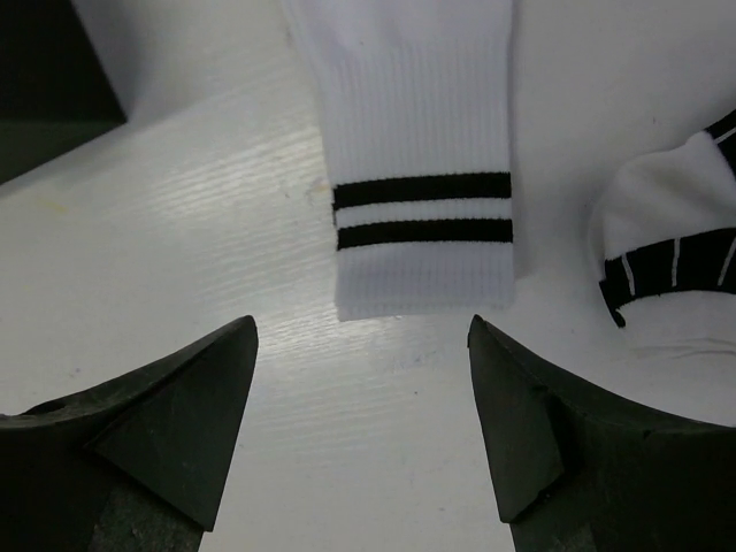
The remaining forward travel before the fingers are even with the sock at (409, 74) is 9 cm.
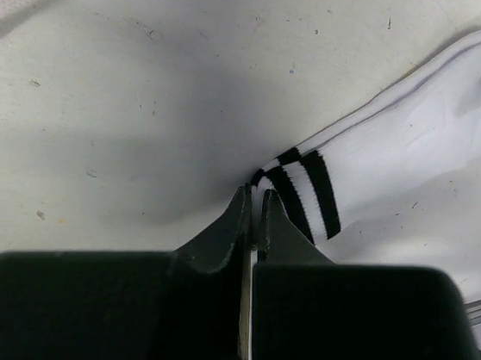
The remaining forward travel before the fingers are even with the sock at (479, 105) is 7 cm.
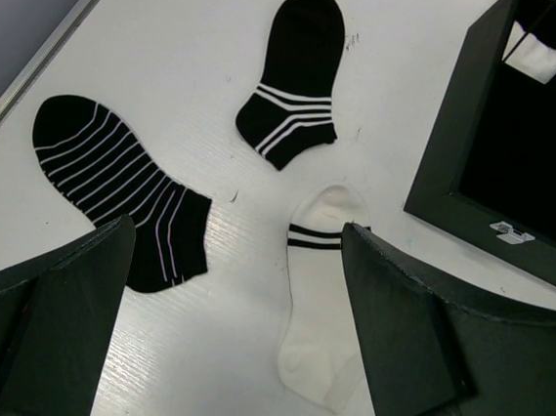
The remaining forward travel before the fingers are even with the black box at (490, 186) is 15 cm.
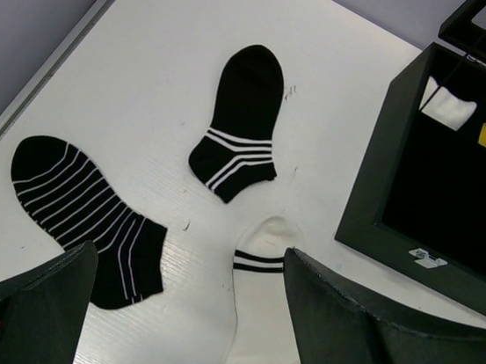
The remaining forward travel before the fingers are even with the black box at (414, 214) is 16 cm.
